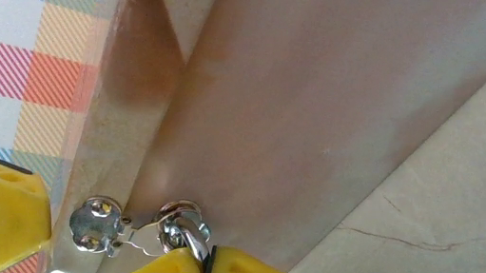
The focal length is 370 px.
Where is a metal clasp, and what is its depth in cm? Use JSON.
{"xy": [100, 227], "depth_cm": 10.1}
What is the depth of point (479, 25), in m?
0.075
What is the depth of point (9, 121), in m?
0.642
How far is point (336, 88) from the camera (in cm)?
8.2
